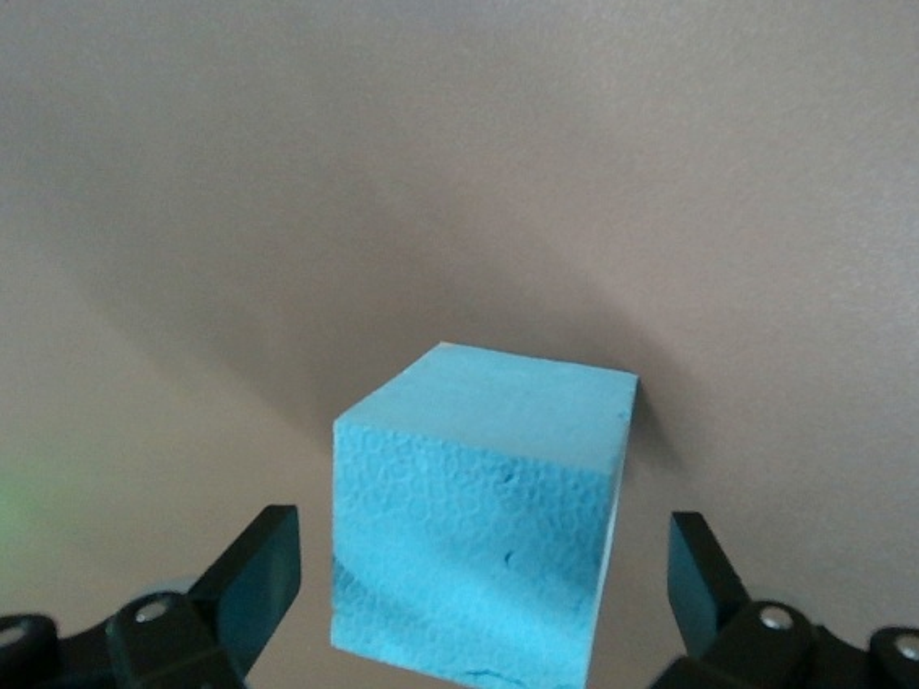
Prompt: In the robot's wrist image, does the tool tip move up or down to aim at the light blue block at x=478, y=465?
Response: up

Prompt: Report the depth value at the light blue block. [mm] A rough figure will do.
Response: 123

